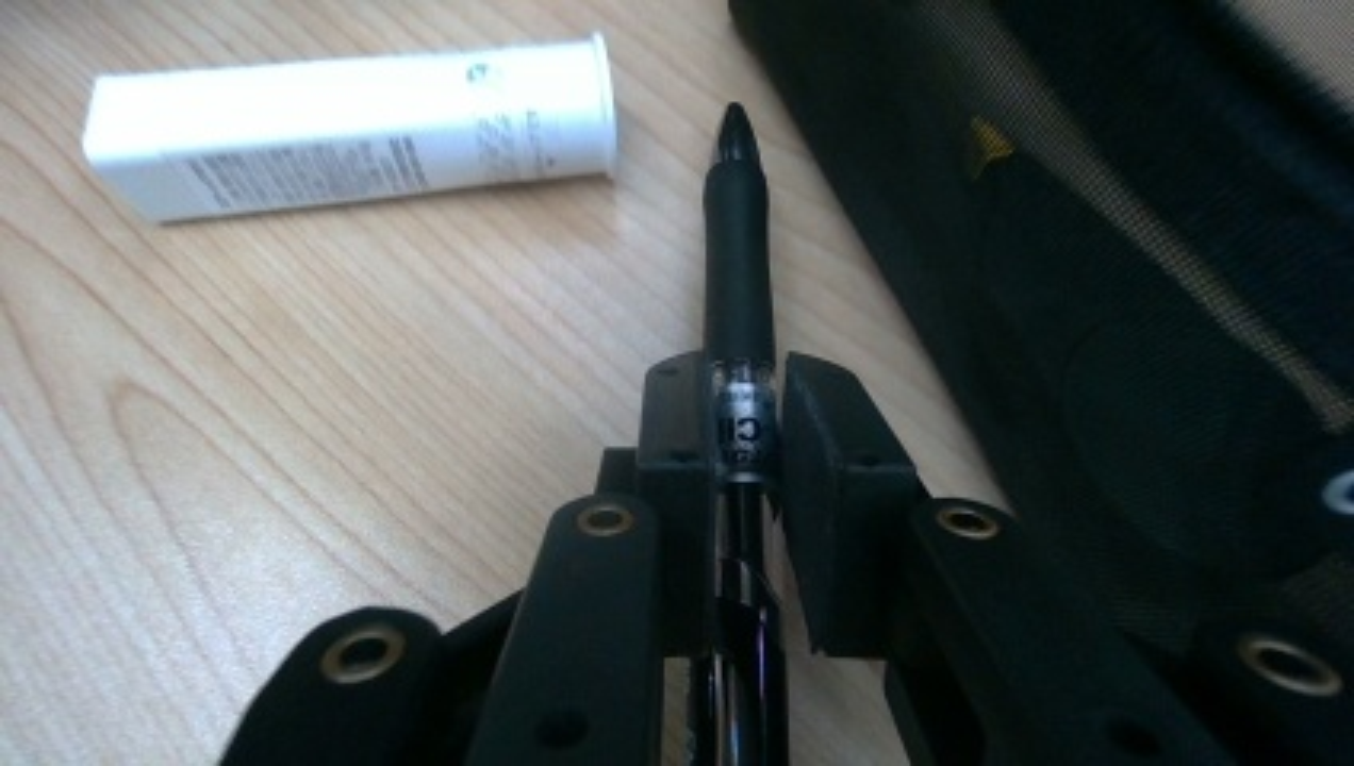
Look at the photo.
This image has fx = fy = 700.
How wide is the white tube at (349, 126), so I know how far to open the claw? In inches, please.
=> 1.0
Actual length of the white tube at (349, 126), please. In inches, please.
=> 3.4
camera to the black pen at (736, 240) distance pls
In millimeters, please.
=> 113
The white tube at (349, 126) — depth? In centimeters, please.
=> 12.0
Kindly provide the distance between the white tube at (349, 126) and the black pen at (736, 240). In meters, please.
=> 0.070
